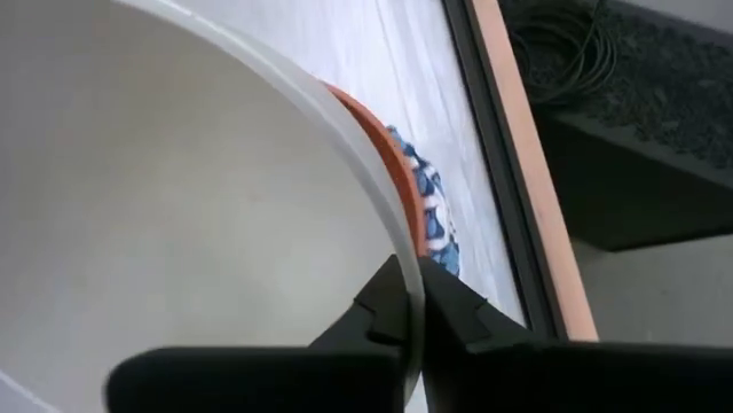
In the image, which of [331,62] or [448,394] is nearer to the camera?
[448,394]

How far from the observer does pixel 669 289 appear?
1009mm

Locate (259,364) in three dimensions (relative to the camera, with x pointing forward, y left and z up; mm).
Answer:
(34, 10, -14)

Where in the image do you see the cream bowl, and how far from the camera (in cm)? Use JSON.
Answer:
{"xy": [172, 207], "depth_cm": 12.7}

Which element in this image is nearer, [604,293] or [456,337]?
[456,337]

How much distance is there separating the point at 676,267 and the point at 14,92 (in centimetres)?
133.7

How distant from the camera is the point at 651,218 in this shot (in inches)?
27.35

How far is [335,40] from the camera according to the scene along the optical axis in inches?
13.83

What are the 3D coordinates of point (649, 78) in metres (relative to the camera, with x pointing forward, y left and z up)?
(0.564, -0.429, 0.201)

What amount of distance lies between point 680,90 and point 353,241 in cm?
67.8

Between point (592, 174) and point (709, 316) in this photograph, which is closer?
point (592, 174)

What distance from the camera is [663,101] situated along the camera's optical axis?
55.6cm

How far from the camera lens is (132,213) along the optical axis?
12.7cm

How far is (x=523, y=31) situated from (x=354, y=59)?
1.213 feet

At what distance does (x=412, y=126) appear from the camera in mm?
320

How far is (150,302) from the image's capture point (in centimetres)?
13.5

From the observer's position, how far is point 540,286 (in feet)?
0.86

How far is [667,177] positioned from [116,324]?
703mm
